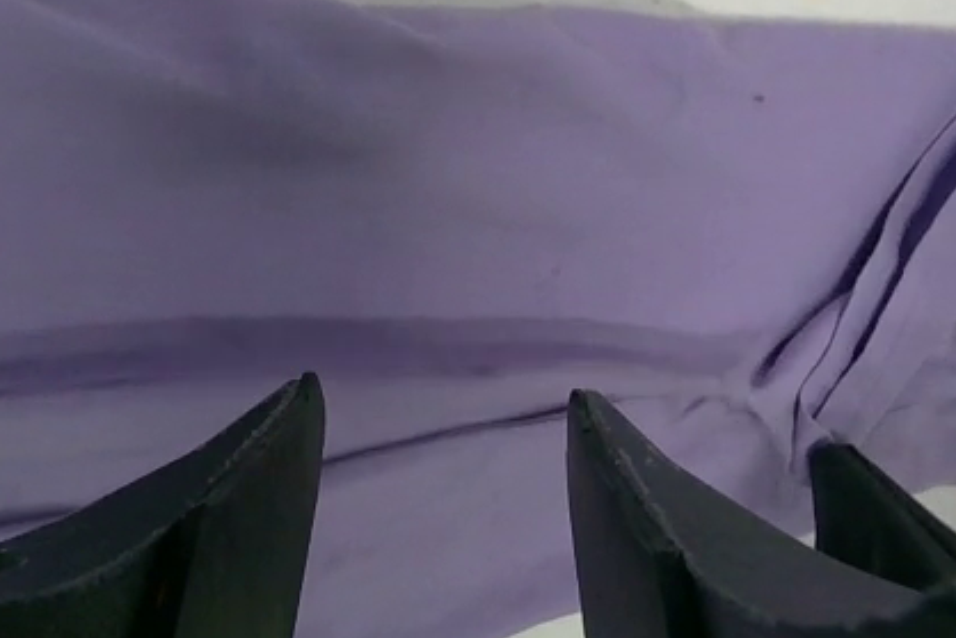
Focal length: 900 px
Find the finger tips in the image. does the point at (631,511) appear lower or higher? Lower
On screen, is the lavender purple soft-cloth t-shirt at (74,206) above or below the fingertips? Above
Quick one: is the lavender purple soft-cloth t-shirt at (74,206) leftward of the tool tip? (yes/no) Yes
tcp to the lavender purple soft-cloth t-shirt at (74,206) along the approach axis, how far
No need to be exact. 2 inches
